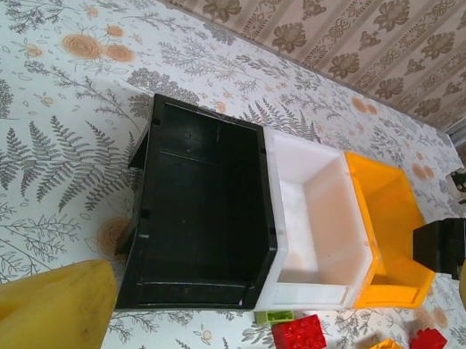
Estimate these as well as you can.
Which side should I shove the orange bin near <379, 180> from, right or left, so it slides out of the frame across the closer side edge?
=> Left
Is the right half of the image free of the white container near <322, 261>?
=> No
